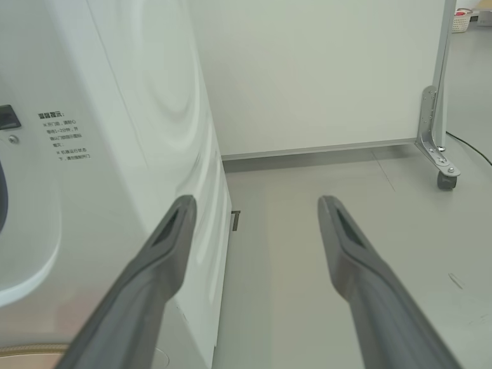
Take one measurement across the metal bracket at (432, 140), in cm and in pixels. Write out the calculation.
Actual size ≈ 19.5 cm
Endpoints: (421, 99), (442, 173)
Apparent size = √((442 − 421)² + (173 − 99)²) = 77 px
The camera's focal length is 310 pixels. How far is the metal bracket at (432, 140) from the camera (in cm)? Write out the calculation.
Distance from the camera = focal length × actual size / apparent size = 310 × 19.5 / 77 = 78.5 cm
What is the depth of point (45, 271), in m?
0.329
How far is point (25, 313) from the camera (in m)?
0.367
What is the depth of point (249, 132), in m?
0.839
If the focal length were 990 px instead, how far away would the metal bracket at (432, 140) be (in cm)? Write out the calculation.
Distance from the camera = focal length × actual size / apparent size = 990 × 19.5 / 77 = 250.7 cm
